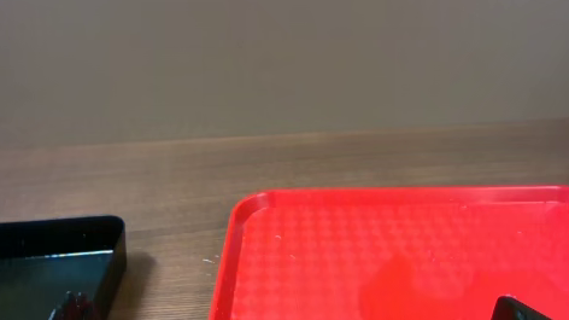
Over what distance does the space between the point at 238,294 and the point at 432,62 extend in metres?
0.455

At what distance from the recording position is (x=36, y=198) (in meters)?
0.472

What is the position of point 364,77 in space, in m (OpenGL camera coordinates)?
(0.121, 0.123, -0.592)

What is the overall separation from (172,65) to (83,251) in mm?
290

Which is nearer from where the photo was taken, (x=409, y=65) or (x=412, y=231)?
(x=412, y=231)

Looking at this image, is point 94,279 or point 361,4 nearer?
point 94,279

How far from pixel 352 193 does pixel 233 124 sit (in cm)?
24.7

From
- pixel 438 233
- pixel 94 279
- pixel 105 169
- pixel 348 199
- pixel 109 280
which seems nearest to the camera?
pixel 109 280

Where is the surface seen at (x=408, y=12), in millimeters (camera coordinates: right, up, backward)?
(174, 206, -553)

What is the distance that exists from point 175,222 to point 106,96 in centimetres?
25.6

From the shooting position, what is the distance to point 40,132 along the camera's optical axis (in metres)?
0.585

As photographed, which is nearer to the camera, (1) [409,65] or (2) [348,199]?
(2) [348,199]

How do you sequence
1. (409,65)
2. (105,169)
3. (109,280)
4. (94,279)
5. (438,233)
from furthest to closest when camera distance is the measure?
(409,65) → (105,169) → (438,233) → (94,279) → (109,280)

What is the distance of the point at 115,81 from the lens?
56.1 centimetres

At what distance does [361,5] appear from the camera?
1.782 ft

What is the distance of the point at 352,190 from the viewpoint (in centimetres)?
43.7

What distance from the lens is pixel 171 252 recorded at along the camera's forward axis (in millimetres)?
375

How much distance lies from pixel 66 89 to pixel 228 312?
16.81 inches

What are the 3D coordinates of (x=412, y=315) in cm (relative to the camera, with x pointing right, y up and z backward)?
(10.0, -12.2, -29.6)

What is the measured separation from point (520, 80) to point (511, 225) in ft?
1.080

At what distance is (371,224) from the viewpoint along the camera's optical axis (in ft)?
1.323

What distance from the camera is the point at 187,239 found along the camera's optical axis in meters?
0.394

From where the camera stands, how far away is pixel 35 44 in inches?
20.87
